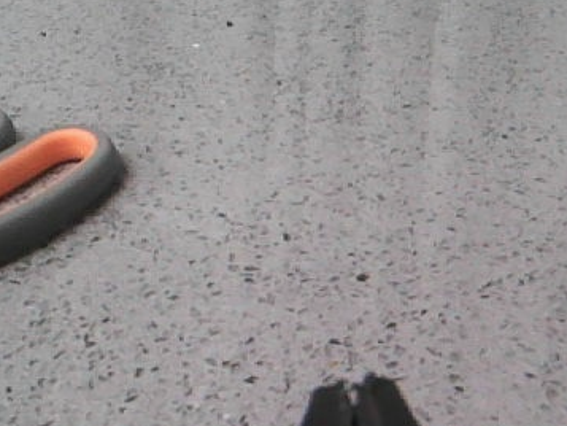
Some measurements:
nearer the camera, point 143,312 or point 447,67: point 143,312
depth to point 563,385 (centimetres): 16.8
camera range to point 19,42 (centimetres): 33.1
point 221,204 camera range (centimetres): 23.2
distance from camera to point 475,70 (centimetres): 29.8
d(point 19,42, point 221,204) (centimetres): 14.8
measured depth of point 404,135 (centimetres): 25.9
